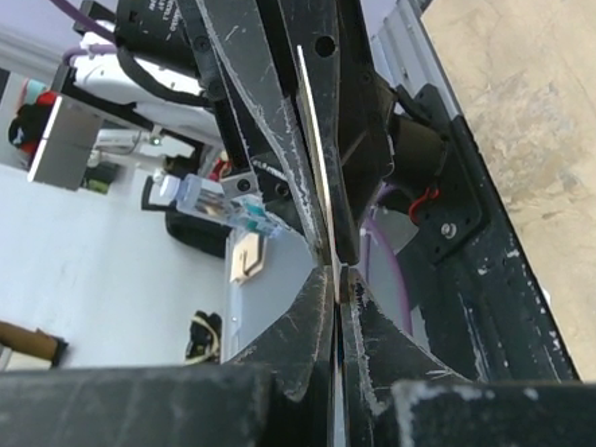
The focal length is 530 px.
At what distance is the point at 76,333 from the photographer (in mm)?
2508

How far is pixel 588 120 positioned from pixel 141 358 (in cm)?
251.8

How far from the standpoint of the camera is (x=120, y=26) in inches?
11.10

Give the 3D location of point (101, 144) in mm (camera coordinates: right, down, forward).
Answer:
(-520, -210, 1449)

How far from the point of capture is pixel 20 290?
8.238 ft

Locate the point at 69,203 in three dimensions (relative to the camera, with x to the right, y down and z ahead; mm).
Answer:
(-1207, -104, 2906)

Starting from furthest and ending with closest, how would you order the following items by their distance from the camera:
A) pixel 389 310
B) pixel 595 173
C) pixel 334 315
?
pixel 389 310
pixel 595 173
pixel 334 315

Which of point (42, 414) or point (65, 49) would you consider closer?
point (42, 414)

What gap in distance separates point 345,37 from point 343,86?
20 millimetres

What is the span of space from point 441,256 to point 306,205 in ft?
0.975

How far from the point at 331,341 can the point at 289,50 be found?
0.422ft

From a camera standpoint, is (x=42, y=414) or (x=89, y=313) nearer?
(x=42, y=414)

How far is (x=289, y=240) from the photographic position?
30.30 inches

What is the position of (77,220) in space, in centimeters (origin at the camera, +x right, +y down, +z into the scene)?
(-115.0, -1.8, 287.1)

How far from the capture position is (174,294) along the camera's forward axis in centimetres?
287.0

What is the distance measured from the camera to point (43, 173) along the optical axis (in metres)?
1.205

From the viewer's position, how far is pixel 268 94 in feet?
0.602

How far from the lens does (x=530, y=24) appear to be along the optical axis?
0.435 m

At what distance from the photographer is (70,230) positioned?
9.238 ft

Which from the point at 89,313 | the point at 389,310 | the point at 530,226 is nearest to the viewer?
the point at 530,226

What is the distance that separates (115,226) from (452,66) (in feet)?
8.825

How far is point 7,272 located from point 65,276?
0.793ft

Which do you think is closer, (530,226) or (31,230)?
(530,226)
